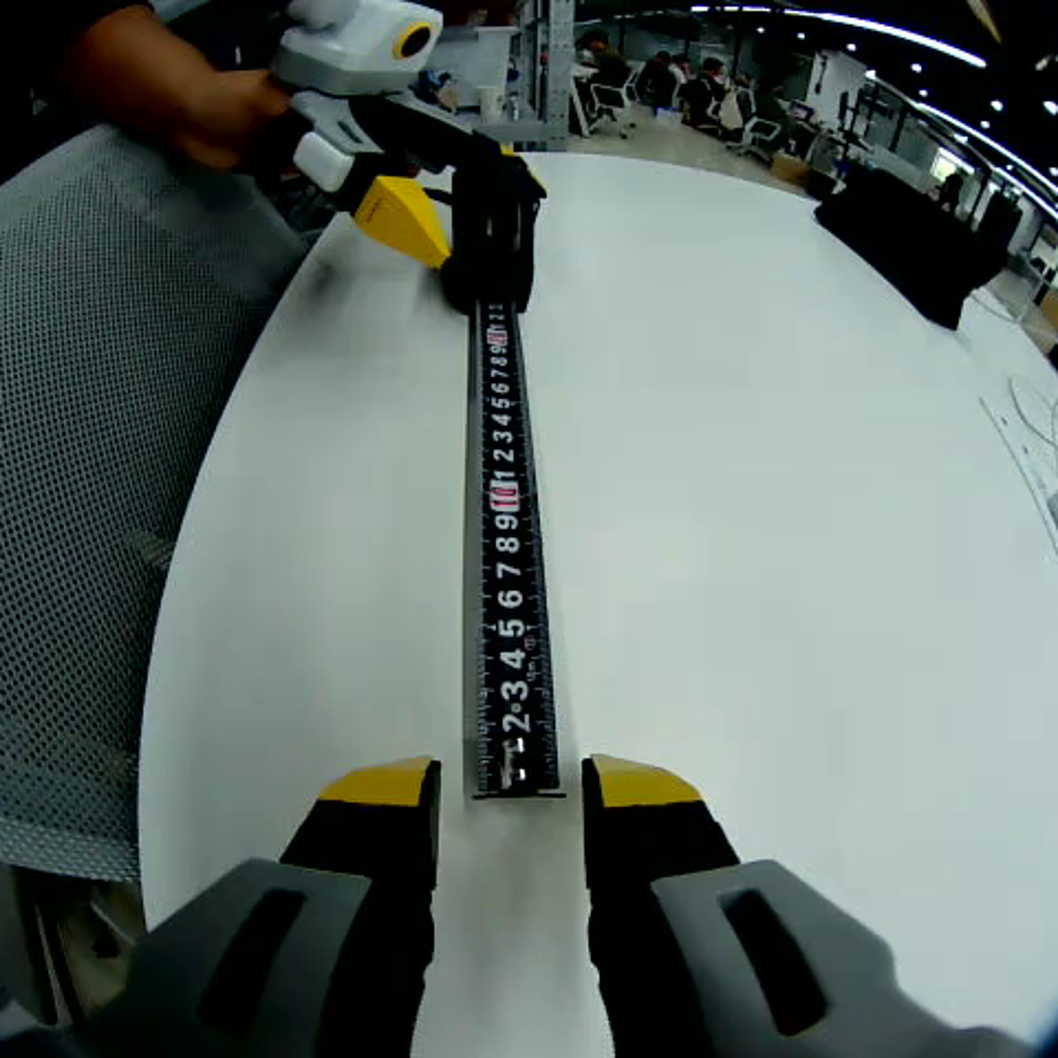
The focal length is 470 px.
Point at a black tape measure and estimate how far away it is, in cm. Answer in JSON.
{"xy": [514, 706], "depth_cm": 13.0}
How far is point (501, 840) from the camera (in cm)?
12.2
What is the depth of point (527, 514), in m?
0.16
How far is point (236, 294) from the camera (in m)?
0.25
